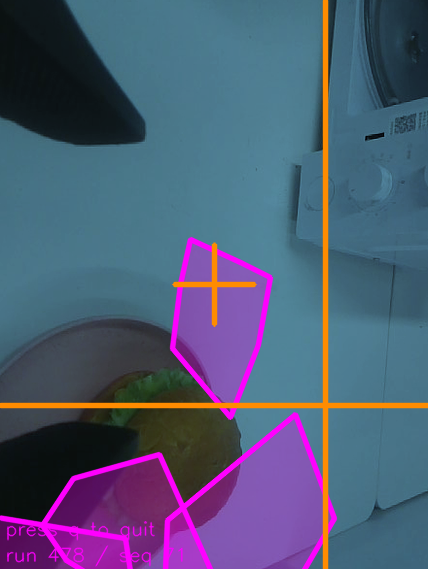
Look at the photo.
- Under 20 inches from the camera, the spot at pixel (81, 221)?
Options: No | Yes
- Yes
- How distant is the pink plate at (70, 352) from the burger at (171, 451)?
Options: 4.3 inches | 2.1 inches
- 4.3 inches
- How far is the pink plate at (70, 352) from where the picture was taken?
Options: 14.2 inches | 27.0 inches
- 14.2 inches
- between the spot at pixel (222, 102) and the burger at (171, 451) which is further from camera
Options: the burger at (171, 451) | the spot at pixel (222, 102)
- the spot at pixel (222, 102)
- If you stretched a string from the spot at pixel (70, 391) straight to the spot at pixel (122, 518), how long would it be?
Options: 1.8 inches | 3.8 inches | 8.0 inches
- 3.8 inches
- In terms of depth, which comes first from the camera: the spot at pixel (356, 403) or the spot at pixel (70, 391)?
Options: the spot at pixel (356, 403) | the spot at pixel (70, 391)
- the spot at pixel (70, 391)
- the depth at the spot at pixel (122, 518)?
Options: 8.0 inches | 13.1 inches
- 13.1 inches
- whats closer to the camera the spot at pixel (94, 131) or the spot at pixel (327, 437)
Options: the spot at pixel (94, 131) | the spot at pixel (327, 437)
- the spot at pixel (94, 131)
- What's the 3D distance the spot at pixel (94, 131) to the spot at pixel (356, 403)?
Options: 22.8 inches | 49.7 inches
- 22.8 inches
